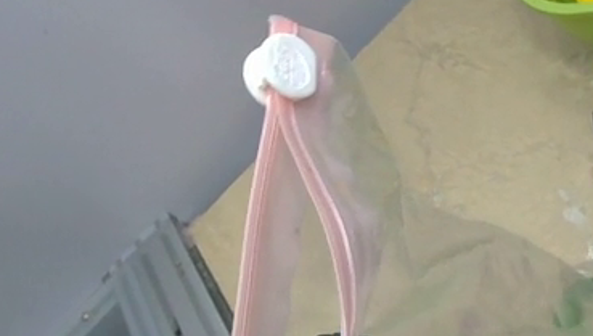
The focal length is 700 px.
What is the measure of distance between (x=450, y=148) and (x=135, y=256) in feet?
1.16

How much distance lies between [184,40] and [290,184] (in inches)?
20.28

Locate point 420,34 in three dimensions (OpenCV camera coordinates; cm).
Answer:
(11.7, -12.5, 64.9)

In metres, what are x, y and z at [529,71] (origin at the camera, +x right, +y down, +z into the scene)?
(0.190, -0.078, 0.553)

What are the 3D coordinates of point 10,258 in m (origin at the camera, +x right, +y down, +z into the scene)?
(-0.270, 0.086, 0.684)

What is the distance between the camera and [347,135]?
0.15 m

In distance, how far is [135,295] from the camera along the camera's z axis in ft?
2.32

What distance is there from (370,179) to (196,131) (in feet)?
1.83

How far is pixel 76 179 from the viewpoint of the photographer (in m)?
0.67

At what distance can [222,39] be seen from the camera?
65.2 centimetres

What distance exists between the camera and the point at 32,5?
57.0 cm

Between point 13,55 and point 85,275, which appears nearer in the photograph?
point 13,55

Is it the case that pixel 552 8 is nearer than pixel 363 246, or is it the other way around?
pixel 363 246

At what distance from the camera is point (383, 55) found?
66.6 cm

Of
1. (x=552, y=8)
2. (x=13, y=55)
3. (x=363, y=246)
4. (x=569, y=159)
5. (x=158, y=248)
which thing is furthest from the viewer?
(x=158, y=248)

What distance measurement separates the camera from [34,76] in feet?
1.98

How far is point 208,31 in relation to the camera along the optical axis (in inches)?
25.29

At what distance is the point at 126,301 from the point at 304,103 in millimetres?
606

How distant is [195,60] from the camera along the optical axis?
2.139 feet

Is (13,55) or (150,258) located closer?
(13,55)

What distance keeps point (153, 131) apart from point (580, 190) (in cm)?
39.3

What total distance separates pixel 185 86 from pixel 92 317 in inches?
10.29

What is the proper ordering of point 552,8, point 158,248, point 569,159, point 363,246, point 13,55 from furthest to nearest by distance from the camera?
point 158,248
point 13,55
point 569,159
point 552,8
point 363,246
